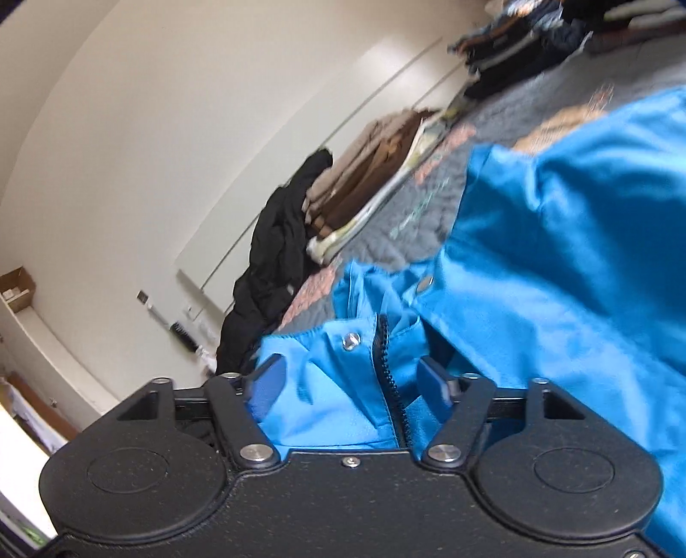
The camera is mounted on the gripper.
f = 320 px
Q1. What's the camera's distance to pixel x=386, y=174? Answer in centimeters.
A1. 95.5 centimetres.

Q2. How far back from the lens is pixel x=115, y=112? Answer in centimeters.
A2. 120.4 centimetres.

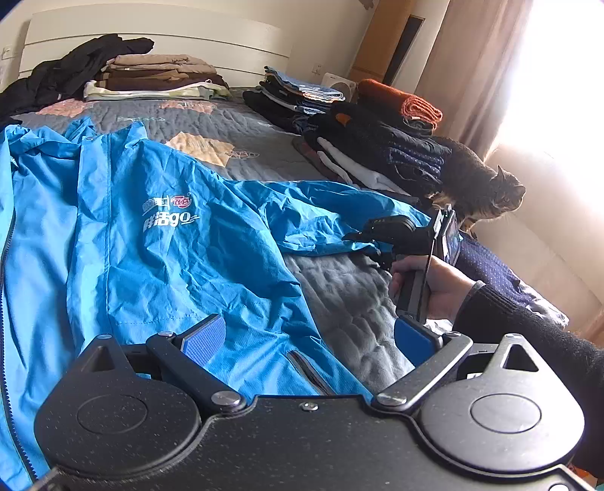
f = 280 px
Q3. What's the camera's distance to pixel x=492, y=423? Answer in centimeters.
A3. 4.4 centimetres.

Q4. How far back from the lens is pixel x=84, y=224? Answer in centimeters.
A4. 30.4 centimetres.

